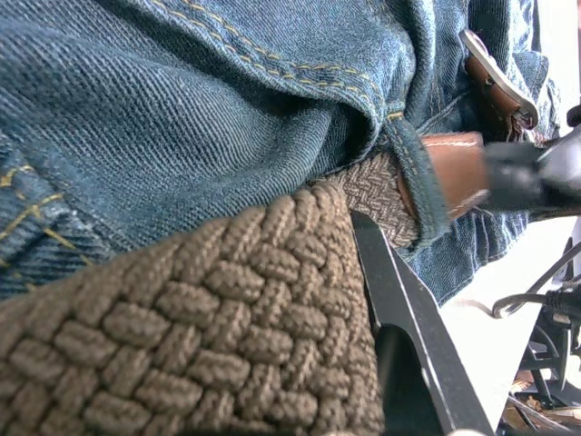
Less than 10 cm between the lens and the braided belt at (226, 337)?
Yes
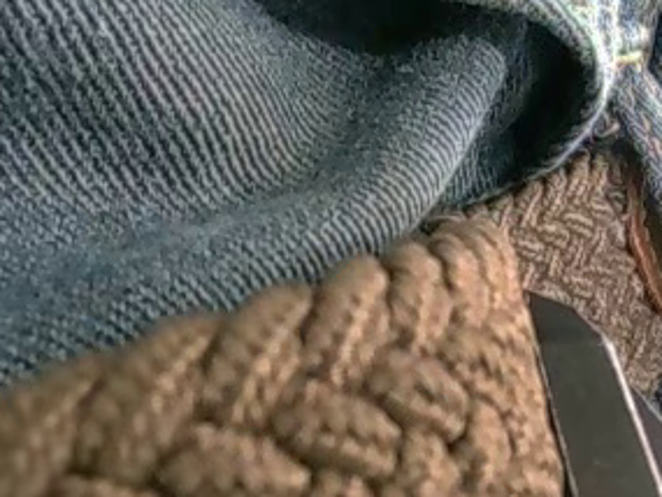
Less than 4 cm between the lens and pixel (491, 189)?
No
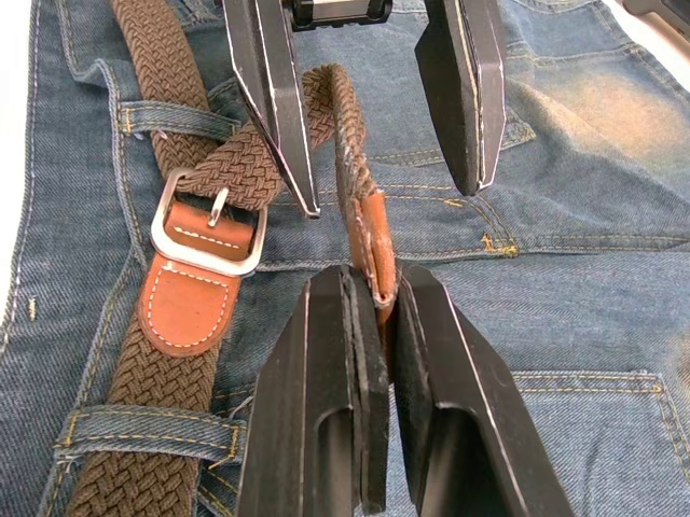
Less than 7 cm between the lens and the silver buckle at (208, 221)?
No
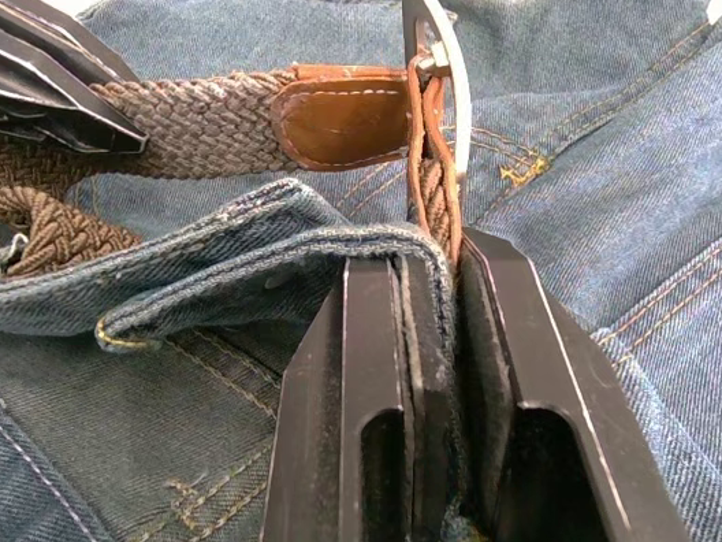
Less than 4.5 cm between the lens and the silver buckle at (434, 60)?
No
